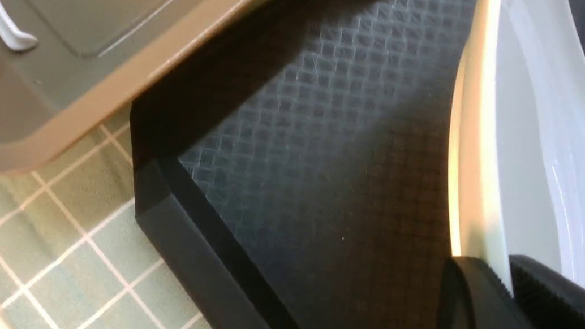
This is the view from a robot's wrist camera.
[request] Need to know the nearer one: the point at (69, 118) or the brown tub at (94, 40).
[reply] The point at (69, 118).
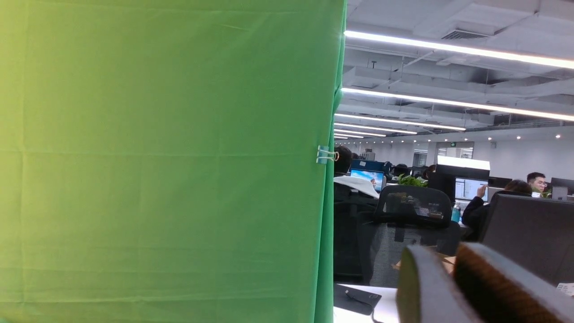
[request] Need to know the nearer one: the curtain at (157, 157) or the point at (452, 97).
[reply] The curtain at (157, 157).
